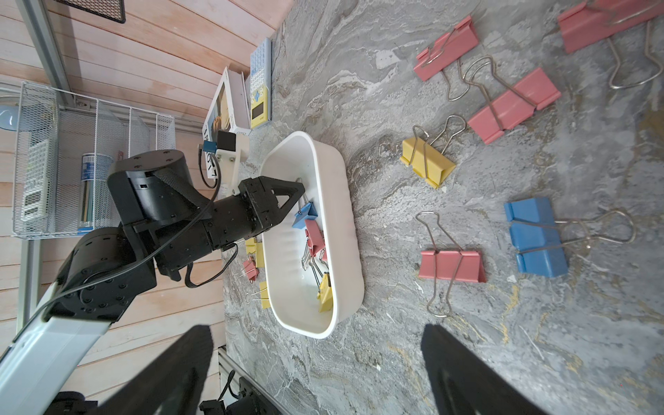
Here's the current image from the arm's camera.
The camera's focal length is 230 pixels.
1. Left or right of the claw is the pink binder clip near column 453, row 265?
right
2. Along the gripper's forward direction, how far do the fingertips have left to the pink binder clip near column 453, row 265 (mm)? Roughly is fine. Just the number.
103
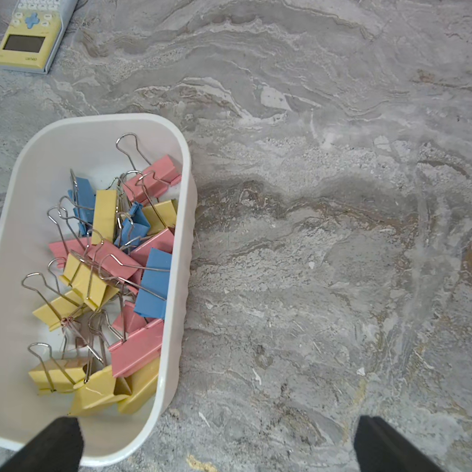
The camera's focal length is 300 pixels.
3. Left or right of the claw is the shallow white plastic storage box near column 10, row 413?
left
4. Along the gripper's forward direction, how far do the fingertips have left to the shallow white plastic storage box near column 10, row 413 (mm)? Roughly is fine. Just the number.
99
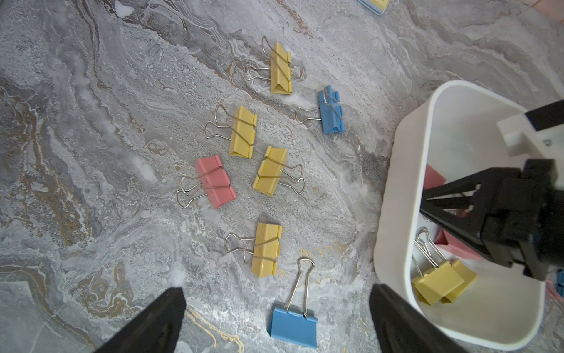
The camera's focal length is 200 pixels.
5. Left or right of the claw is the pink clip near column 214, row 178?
left
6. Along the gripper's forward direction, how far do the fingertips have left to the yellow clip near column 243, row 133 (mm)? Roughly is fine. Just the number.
155
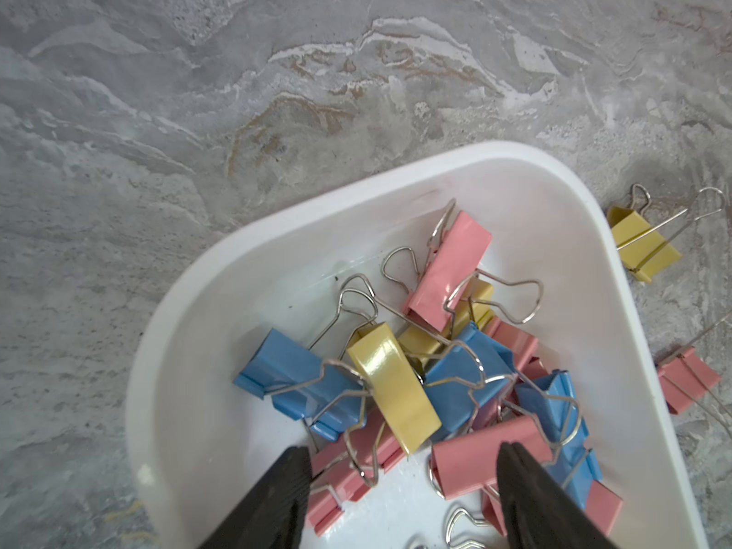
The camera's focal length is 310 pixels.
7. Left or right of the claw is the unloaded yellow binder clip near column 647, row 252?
right
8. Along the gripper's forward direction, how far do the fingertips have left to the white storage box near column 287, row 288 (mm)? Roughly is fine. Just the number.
58
